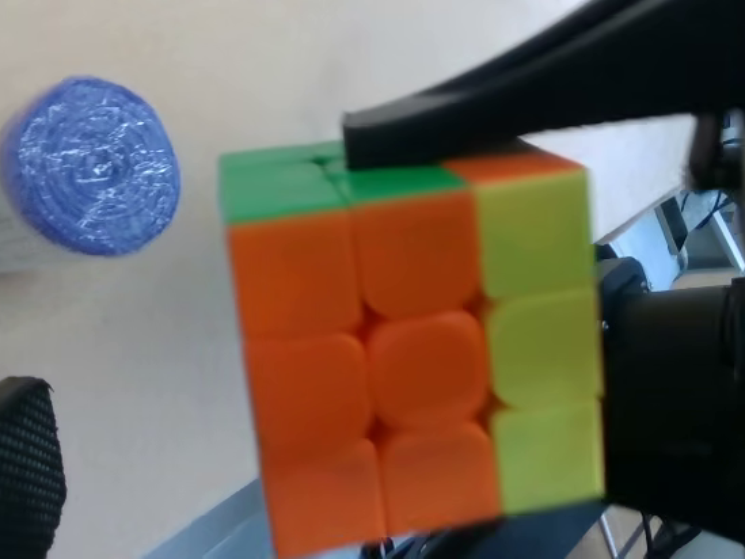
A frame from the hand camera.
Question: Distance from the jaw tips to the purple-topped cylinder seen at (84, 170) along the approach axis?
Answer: 17.5 cm

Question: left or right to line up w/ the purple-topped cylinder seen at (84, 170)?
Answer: Left

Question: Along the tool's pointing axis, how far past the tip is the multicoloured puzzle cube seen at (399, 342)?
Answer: 1.8 cm

